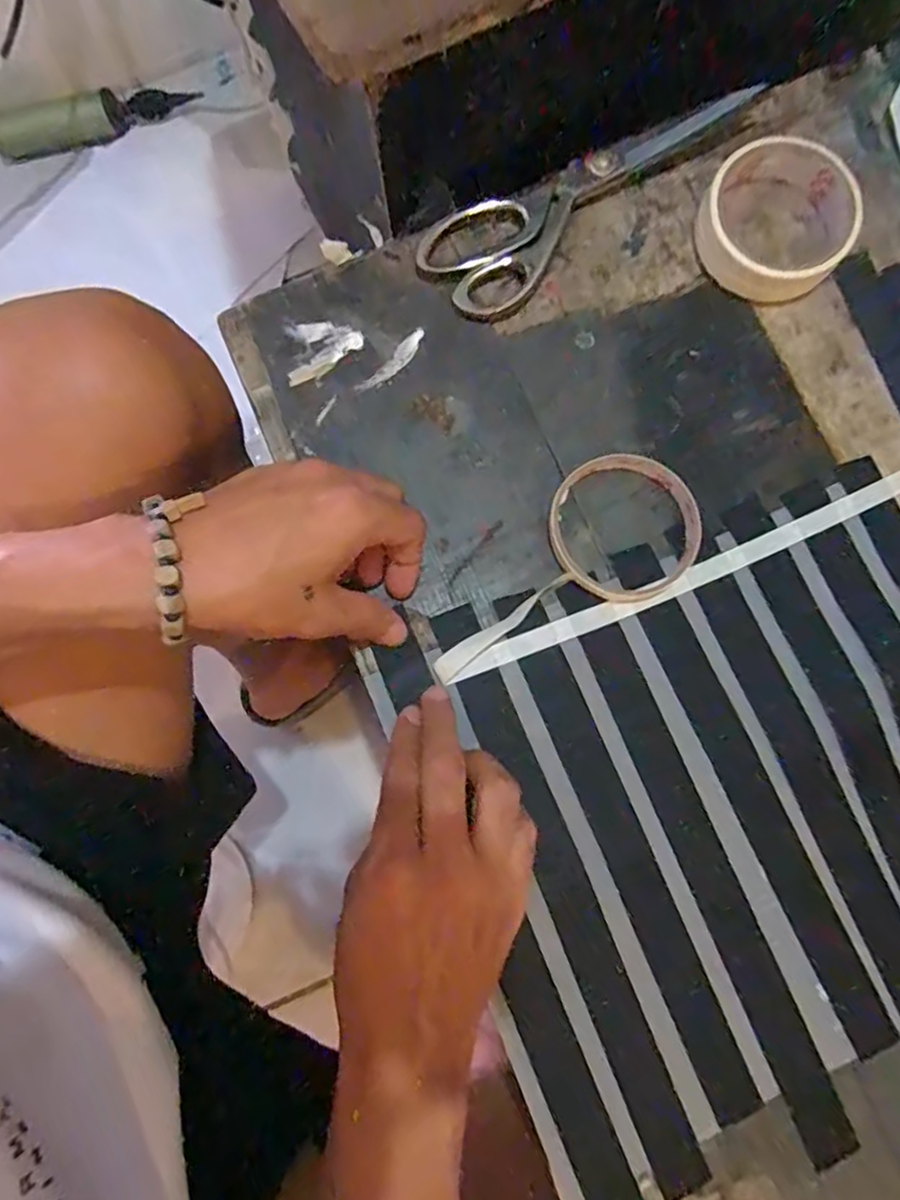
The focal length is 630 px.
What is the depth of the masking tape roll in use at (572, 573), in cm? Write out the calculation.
Opposite edges: (615, 453), (451, 685)
Real size ≈ 15.8 cm
Apparent size = √((615 − 451)² + (685 − 453)²) = 284 px
Depth = focal length × real size ÷ apparent size = 630 × 15.8 ÷ 284 = 35.0 cm
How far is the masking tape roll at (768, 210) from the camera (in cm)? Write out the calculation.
Opposite edges: (777, 134), (777, 306)
Real size ≈ 10.4 cm
Apparent size = 306 − 134 = 172 px
Depth = focal length × real size ÷ apparent size = 630 × 10.4 ÷ 172 = 38.1 cm
